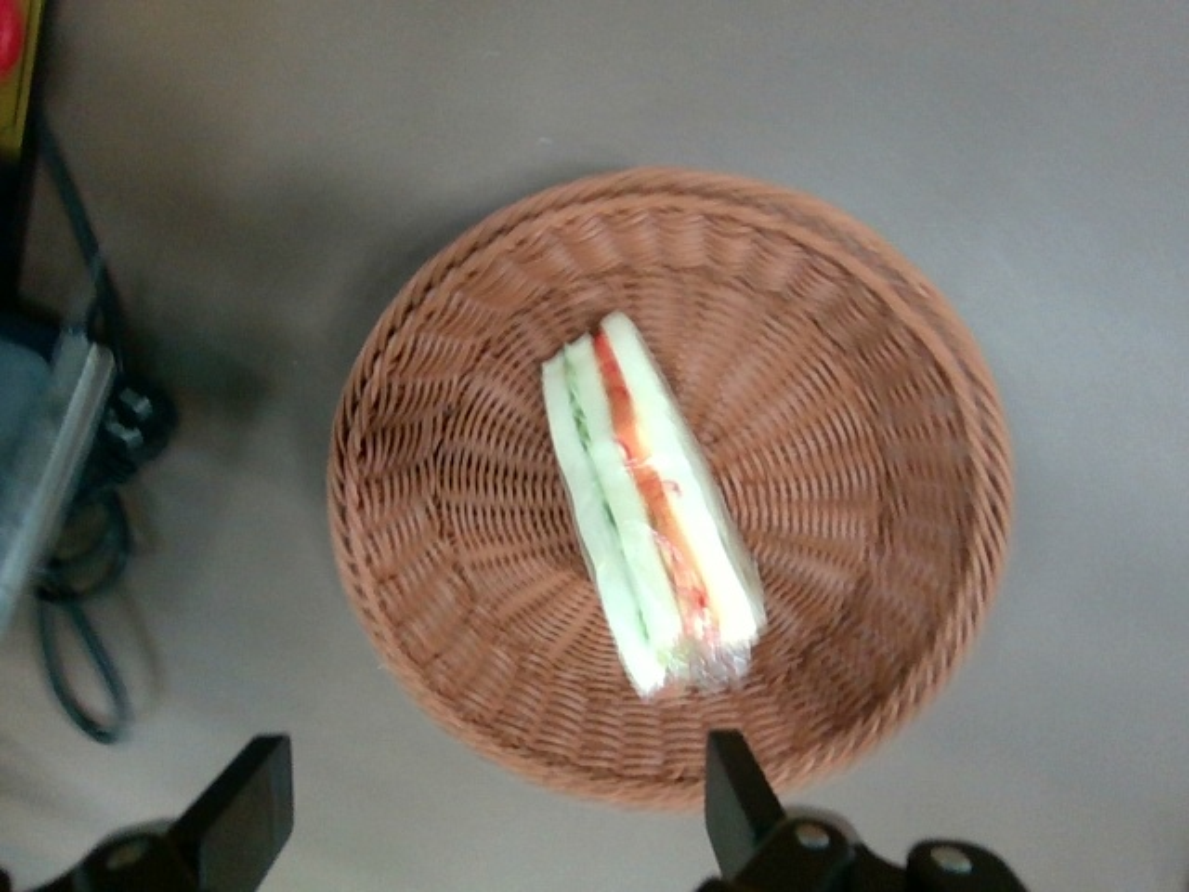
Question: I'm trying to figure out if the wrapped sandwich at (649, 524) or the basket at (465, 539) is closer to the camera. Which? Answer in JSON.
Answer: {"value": "wrapped sandwich"}

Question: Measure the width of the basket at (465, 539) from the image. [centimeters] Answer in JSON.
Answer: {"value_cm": 29.0}

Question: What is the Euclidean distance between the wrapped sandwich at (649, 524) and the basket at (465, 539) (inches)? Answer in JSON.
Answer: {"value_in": 5.5}

